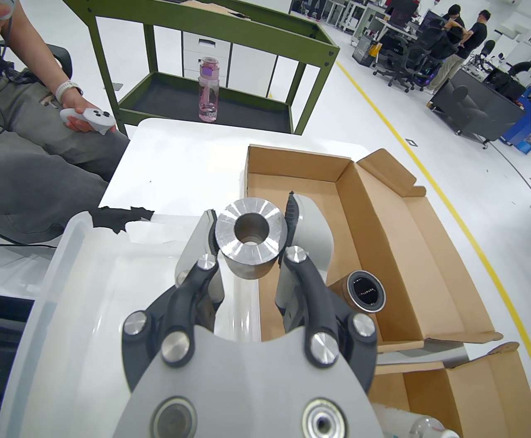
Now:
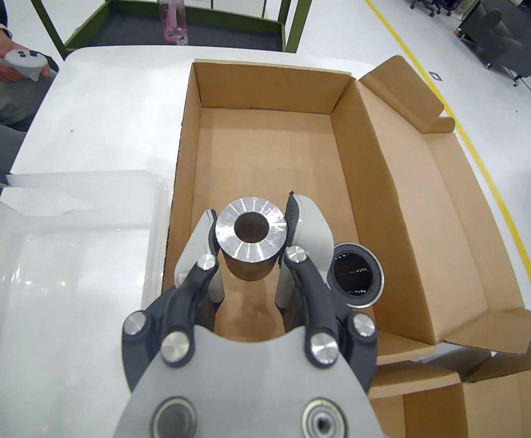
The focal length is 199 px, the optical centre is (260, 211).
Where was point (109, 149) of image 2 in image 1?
[179, 198]
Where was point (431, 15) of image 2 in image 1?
[406, 91]
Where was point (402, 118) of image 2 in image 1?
[386, 186]
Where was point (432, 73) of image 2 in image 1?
[409, 140]
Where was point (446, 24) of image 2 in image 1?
[419, 98]
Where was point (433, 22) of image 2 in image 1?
[408, 96]
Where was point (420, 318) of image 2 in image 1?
[411, 324]
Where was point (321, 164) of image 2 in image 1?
[332, 218]
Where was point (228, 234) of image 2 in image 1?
moved
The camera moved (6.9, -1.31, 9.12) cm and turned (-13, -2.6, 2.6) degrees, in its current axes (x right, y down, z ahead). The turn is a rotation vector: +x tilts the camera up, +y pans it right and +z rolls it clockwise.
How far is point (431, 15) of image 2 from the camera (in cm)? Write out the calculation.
In image 1: (406, 91)
Lens distortion: too large to triangulate
Estimated depth: about 223.0 cm
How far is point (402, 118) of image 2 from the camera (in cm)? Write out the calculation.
In image 1: (386, 186)
Lens distortion: too large to triangulate
Estimated depth: about 30.7 cm
